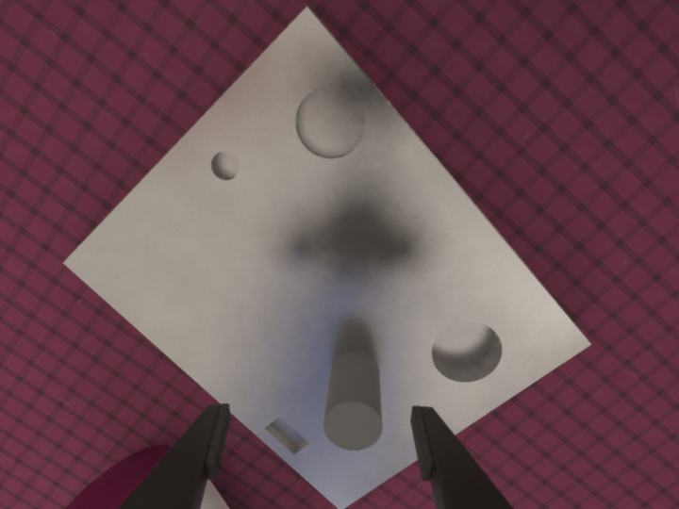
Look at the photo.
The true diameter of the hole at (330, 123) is 23mm.
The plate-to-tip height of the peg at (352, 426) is 32mm.
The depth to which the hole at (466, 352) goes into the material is 12mm.
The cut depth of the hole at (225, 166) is 5mm.
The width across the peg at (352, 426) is 20mm.
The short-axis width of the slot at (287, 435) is 9mm.
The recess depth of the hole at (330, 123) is 6mm.
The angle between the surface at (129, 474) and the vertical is 0°.
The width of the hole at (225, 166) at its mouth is 10mm.
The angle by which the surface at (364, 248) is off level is 0°.
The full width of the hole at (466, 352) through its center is 27mm.
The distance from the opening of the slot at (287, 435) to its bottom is 4mm.
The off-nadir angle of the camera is 19°.
